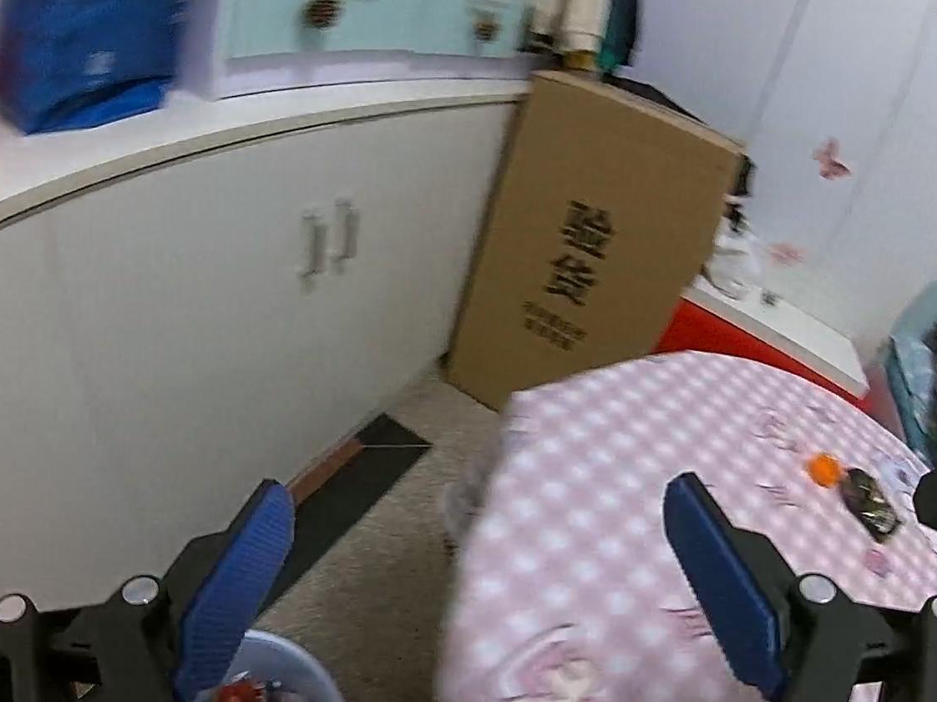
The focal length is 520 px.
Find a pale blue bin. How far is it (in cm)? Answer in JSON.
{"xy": [318, 693], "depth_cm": 56.5}
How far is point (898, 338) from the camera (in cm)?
129.0
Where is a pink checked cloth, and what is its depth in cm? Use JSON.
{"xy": [606, 588], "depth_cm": 24.0}
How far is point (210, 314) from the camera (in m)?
0.56
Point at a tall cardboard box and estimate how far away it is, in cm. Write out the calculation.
Position in the image: (598, 255)
Edges: (482, 219), (681, 297)
Span in pixels = sqrt((681 - 482)^2 + (297 - 219)^2) = 214 px
True span: about 46.3 cm
Depth = focal length * true span / span in pixels = 520 * 46.3 / 214 = 112.5 cm
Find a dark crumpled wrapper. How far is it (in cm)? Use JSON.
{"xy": [869, 502], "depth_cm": 31.2}
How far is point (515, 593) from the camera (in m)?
0.23
